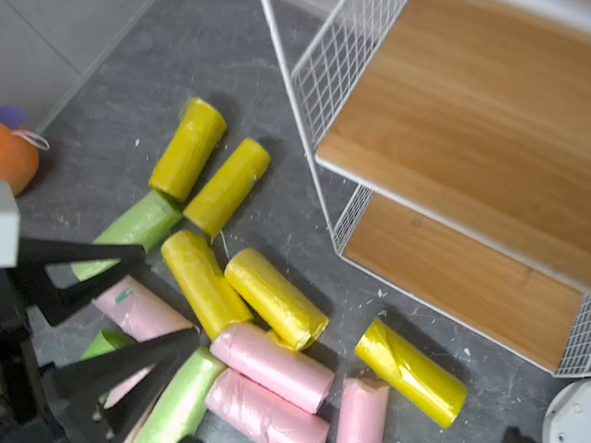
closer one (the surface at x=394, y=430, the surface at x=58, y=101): surface at x=394, y=430
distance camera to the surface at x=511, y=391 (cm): 39.9
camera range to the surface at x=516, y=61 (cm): 26.6
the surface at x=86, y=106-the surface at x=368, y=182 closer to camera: surface at x=368, y=182
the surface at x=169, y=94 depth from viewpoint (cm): 65.6
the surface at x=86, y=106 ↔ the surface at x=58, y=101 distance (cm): 8.8
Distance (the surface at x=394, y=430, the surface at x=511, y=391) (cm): 14.6
